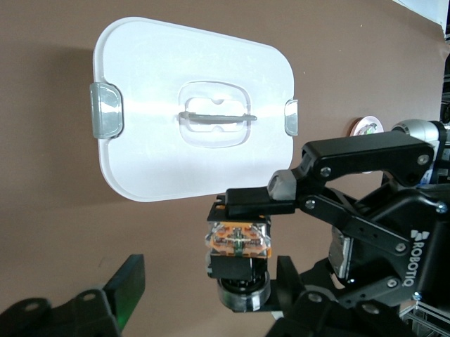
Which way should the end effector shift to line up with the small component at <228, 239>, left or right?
right
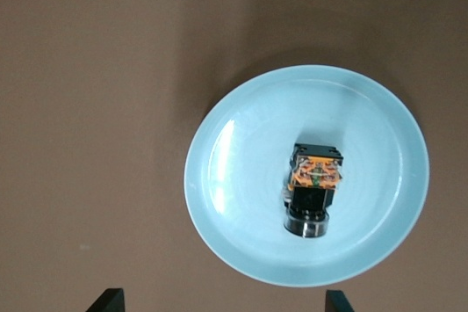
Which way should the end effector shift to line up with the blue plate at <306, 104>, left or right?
right
